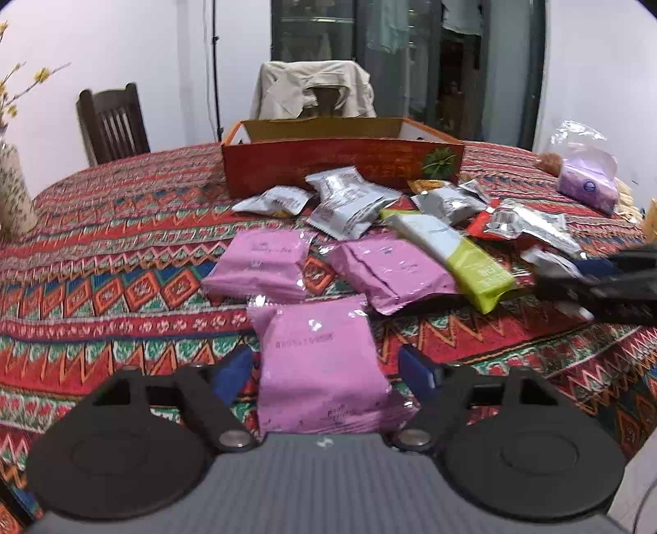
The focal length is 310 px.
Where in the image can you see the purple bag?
(587, 185)

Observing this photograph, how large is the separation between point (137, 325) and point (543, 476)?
232 mm

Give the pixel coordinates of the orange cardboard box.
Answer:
[340,164]

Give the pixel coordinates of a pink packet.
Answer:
(320, 365)

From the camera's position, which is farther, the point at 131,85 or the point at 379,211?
the point at 131,85

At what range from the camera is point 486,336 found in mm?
185

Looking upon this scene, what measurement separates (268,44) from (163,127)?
0.838 meters

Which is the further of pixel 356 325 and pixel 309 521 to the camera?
pixel 356 325

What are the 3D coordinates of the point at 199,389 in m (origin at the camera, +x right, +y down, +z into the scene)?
(-0.037, 0.033, 0.079)

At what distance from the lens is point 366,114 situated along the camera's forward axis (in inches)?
48.57

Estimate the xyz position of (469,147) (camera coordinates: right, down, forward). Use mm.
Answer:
(366, -326, 680)

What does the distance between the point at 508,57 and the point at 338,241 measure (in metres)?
2.722

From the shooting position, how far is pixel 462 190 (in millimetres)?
330

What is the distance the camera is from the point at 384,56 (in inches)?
74.11

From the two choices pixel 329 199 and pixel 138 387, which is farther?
pixel 329 199

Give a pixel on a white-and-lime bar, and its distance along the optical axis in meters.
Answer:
(456, 250), 0.232 meters

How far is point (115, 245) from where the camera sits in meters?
0.278

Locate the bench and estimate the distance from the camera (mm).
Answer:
(102, 255), 259 mm

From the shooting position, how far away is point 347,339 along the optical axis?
5.62 inches

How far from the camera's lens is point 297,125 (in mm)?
522

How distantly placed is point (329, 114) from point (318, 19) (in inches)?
41.82

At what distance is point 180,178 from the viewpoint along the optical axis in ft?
1.445
